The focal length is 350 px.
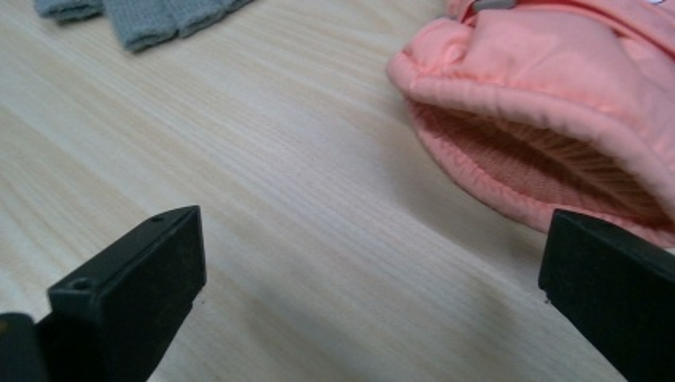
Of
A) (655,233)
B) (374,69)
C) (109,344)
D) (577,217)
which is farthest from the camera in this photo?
(374,69)

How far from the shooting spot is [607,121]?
0.081 meters

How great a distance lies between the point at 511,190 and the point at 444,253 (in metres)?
0.032

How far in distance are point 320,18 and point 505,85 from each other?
11.1 centimetres

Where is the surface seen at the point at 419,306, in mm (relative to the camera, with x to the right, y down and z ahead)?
(26, 36, 107)

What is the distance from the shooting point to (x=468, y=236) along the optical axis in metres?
0.117

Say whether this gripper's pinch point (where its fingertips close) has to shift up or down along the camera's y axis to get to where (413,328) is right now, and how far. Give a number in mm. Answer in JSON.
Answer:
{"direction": "down", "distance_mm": 35}

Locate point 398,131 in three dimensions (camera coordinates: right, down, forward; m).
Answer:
(0.025, -0.024, 0.138)

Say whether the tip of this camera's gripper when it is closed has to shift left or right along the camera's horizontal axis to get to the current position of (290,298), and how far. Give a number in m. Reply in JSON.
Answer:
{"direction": "left", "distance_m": 0.023}

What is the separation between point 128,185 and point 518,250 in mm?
141

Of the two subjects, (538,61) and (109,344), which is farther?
(538,61)

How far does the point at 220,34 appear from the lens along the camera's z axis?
16.6 cm

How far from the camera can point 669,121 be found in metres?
0.085

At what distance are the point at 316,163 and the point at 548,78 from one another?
0.078 metres

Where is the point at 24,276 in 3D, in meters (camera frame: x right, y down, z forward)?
(-0.103, 0.028, 0.113)

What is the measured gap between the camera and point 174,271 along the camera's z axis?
0.236 ft

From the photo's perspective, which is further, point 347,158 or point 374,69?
point 374,69

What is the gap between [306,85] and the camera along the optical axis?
15.0 cm

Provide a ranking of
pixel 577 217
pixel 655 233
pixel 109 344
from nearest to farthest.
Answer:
pixel 109 344
pixel 577 217
pixel 655 233

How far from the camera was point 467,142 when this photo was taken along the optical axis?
0.401 ft

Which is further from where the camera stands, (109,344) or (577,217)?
(577,217)

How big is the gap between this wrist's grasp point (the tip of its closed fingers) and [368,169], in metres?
0.023

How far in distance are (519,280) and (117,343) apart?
109 mm

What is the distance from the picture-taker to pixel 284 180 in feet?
0.422

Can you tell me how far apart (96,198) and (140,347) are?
8.8cm

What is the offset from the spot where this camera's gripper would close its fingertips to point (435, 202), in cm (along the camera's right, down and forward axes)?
(2.6, -0.2, 1.1)

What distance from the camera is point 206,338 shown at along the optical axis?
104 millimetres
